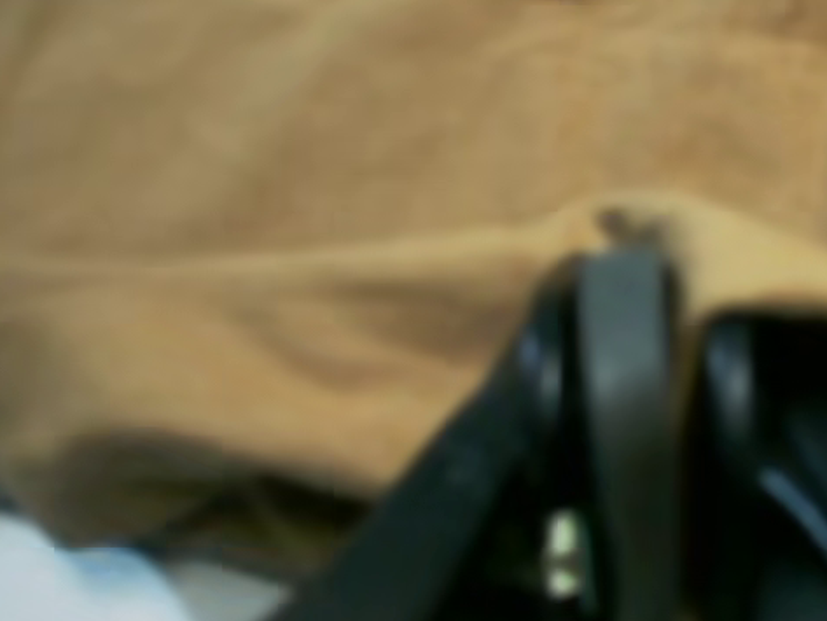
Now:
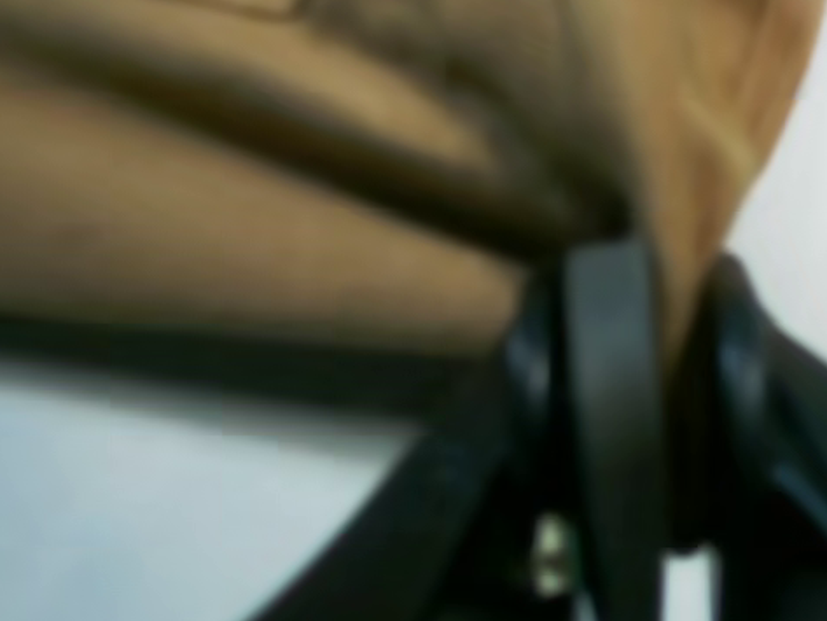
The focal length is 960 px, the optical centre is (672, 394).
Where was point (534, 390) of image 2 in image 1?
on the gripper
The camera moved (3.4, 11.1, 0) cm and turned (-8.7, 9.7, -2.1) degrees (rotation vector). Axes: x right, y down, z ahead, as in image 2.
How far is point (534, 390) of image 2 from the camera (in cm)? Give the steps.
Same point in image 1: it moves with the camera, so can't triangulate
Depth by eye ~ 9.3 cm
